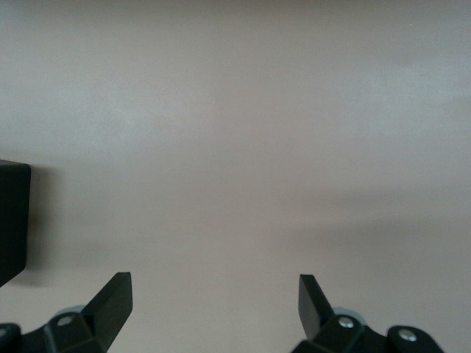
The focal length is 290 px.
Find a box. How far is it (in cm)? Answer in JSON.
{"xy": [13, 221], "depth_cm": 52.0}
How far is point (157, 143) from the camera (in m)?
0.55
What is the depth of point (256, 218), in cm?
56.2
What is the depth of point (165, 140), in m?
0.55
